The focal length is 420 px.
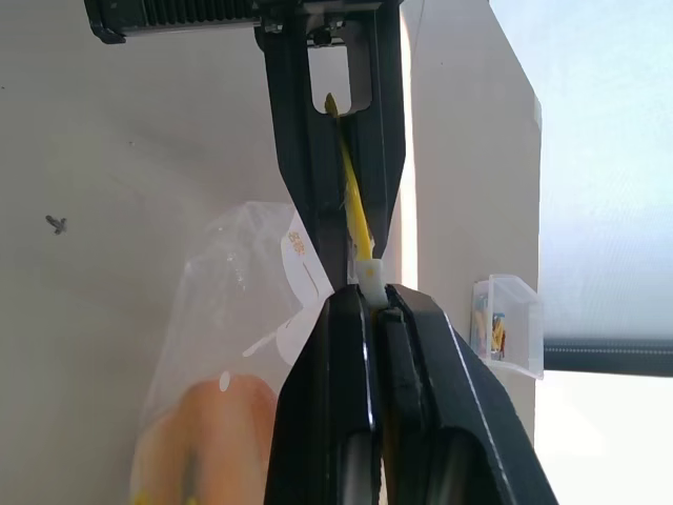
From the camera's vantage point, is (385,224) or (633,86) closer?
(385,224)

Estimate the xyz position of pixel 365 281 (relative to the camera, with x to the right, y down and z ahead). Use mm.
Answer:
(7, 6, 85)

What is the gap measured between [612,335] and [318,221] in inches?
36.06

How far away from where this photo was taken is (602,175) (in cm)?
90.1

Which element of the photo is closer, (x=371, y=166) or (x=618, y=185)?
(x=371, y=166)

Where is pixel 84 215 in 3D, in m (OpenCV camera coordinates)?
(-0.115, -0.017, 0.193)

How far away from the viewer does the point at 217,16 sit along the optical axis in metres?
0.105

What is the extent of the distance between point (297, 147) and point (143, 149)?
141 millimetres

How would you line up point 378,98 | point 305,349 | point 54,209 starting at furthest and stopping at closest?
point 54,209 > point 378,98 > point 305,349

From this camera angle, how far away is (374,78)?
111mm

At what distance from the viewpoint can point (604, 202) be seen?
2.918 ft

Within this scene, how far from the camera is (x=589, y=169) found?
0.916 m

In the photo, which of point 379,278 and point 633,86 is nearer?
point 379,278

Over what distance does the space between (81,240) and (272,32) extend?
14.0cm

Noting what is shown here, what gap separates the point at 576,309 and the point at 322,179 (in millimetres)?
932

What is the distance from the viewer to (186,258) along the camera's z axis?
0.752 feet

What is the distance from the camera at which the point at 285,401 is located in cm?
6.6

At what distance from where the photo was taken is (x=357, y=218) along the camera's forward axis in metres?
0.109

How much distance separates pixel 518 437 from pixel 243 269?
21.3 centimetres

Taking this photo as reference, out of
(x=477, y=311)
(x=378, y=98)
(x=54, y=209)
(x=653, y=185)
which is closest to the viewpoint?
(x=378, y=98)

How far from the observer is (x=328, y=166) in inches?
4.44

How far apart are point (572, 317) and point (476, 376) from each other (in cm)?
95.3

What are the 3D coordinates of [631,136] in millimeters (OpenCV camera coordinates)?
(639, -243, 878)
